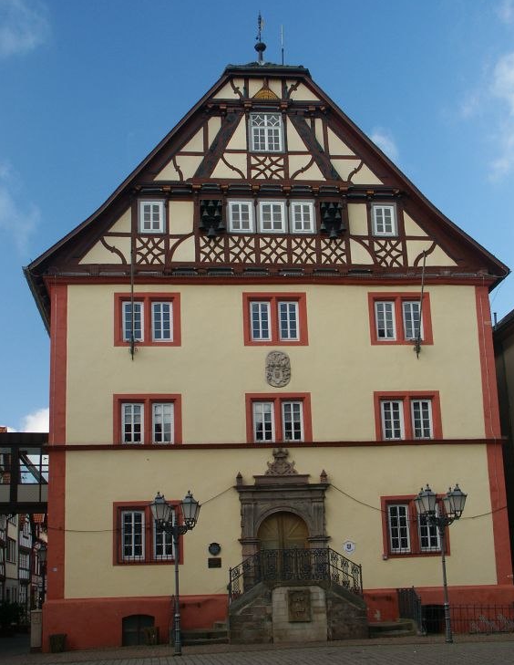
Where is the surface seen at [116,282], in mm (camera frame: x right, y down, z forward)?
(-4506, -1604, 33753)

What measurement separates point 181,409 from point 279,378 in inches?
128

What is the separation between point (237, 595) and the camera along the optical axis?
3094cm

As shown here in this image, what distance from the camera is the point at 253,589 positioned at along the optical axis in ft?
96.2

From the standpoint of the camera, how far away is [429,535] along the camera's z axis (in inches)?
1289

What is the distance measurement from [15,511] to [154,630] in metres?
11.7

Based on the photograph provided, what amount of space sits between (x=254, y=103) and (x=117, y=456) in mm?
12826

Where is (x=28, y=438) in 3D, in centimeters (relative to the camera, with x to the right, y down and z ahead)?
(-856, 396, 3952)

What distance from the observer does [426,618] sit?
104 ft

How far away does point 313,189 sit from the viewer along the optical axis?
34946 millimetres

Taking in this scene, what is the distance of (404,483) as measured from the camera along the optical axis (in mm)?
33086

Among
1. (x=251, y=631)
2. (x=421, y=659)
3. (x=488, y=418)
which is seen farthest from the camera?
(x=488, y=418)

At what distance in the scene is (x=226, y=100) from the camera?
117 feet

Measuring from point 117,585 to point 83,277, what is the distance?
31.6ft

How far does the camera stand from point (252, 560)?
3166cm

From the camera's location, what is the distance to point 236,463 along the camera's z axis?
32.7 metres

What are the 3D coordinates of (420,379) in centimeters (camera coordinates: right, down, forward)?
(527, 153, 3400)

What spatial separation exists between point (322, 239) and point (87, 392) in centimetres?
917

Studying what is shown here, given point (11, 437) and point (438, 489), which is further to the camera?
point (11, 437)

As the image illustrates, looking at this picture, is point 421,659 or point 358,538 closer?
point 421,659

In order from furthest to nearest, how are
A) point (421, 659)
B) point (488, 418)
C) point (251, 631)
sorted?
point (488, 418)
point (251, 631)
point (421, 659)

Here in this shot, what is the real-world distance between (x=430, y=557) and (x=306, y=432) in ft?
17.7

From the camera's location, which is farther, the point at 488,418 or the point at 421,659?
the point at 488,418
